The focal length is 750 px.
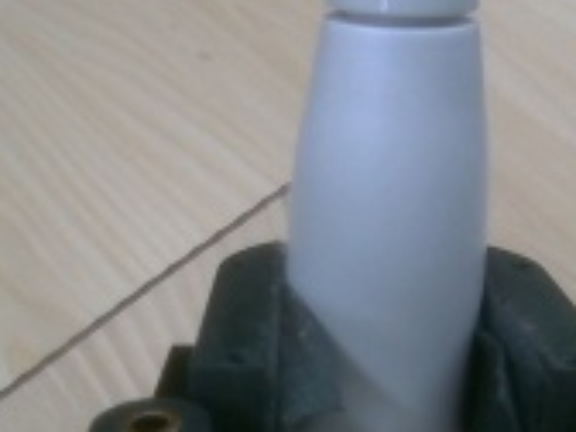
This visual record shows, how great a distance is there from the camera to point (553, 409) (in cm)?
7.2

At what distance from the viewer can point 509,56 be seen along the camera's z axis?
0.36 m

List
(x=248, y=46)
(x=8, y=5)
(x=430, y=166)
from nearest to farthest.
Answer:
(x=430, y=166)
(x=248, y=46)
(x=8, y=5)

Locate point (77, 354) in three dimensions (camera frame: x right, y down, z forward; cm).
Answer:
(-7.8, 5.2, 27.6)

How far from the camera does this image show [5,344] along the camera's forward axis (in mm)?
281

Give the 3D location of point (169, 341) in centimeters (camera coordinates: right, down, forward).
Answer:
(-4.4, 4.7, 27.6)

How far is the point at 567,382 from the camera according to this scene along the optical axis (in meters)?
0.07

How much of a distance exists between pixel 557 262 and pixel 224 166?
0.15 meters

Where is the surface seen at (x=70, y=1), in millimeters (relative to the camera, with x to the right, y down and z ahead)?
(-122, -120, 426)

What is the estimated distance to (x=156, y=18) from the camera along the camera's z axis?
1.339 feet

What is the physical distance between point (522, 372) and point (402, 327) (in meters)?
0.01

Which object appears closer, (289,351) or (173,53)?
(289,351)

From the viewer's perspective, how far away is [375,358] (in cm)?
8.6

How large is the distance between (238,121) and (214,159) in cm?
2.6

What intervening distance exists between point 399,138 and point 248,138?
0.869 feet

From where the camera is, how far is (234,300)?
8.7 centimetres

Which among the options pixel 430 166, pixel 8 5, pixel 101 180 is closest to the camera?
pixel 430 166

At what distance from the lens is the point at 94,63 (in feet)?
1.27

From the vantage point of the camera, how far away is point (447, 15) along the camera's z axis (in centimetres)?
8.1

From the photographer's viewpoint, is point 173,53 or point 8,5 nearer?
point 173,53

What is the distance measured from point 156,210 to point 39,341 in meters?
0.07

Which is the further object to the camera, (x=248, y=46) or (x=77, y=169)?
(x=248, y=46)
